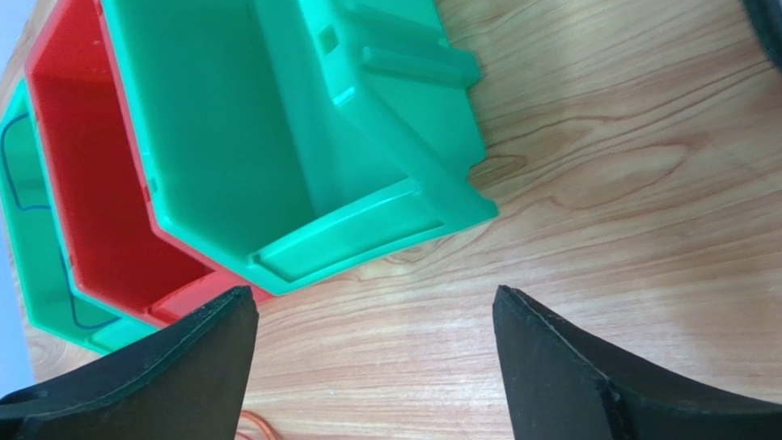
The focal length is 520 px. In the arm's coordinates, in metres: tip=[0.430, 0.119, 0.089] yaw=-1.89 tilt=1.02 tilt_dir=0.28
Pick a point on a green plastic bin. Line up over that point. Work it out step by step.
Green plastic bin: pixel (297, 77)
Where the gripper would land: (500, 270)
Error right in the image: about -0.111 m
Error up in the image: about 0.088 m
Image right, in the arm's axes = (cos(yaw), sin(yaw)) = (cos(-1.89), sin(-1.89)) = (-0.314, -0.949)
Image up, in the arm's axes = (-sin(yaw), cos(yaw)) = (0.949, -0.314)
Move = error right * image right + error up * image up = -0.111 * (-0.314, -0.949) + 0.088 * (0.949, -0.314) = (0.118, 0.078) m
Goal = tip + move = (0.430, 0.119) + (0.118, 0.078) = (0.548, 0.197) m
Length of the move = sqrt(0.118^2 + 0.078^2) = 0.141 m
Lined up before the move (within 0.02 m)? 0.141 >= 0.02, so no
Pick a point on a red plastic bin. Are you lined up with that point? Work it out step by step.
Red plastic bin: pixel (139, 268)
Where the gripper would land: (500, 270)
Error right in the image: about -0.216 m
Error up in the image: about -0.016 m
Image right, in the arm's axes = (cos(yaw), sin(yaw)) = (cos(-1.89), sin(-1.89)) = (-0.314, -0.949)
Image up, in the arm's axes = (-sin(yaw), cos(yaw)) = (0.949, -0.314)
Move = error right * image right + error up * image up = -0.216 * (-0.314, -0.949) + (-0.016) * (0.949, -0.314) = (0.053, 0.210) m
Goal = tip + move = (0.430, 0.119) + (0.053, 0.210) = (0.483, 0.329) m
Length of the move = sqrt(0.053^2 + 0.210^2) = 0.217 m
Lined up (within 0.02 m)? 0.217 >= 0.02, so no
